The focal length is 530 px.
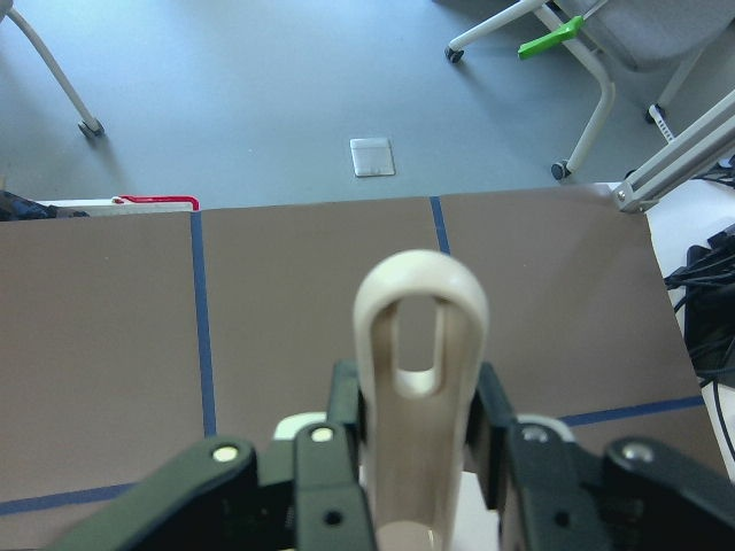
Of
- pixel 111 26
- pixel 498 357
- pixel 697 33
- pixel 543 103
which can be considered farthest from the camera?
pixel 543 103

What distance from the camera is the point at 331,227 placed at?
0.52 meters

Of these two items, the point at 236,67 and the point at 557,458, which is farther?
the point at 236,67

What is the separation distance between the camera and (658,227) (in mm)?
678

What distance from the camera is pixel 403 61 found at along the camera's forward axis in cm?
155.0

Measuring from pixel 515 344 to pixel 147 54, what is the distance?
132.7cm

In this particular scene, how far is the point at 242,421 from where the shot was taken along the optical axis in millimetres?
444

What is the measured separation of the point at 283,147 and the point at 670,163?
1.03 meters

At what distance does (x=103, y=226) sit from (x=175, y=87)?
103.5 cm

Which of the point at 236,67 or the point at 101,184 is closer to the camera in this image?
the point at 101,184

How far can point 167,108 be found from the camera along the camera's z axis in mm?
1353

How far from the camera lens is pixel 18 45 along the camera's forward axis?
52.91 inches

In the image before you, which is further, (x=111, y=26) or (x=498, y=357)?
(x=111, y=26)

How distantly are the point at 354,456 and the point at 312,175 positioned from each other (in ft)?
4.24

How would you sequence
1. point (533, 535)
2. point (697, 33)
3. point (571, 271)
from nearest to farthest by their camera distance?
1. point (533, 535)
2. point (571, 271)
3. point (697, 33)

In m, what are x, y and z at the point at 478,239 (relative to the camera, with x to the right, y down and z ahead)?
(0.109, -0.036, 0.548)

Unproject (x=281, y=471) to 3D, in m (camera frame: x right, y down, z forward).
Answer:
(-0.018, 0.039, 0.105)

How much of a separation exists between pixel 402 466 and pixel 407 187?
1268mm

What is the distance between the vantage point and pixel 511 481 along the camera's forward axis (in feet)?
0.31

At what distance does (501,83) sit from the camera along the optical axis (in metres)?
1.59

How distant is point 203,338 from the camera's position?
0.46 meters

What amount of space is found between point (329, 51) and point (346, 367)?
152.7cm

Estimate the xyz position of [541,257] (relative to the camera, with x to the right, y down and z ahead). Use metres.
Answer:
(0.175, -0.017, 0.552)
